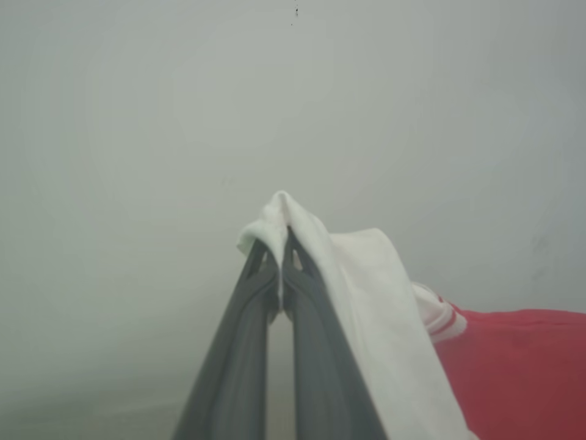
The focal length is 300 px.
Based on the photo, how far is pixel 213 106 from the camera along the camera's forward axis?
0.37m

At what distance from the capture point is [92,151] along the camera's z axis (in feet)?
1.15

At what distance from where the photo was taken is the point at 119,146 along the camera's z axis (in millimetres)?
354

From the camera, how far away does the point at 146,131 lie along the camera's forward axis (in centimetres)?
35.9

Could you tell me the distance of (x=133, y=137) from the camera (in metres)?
0.36
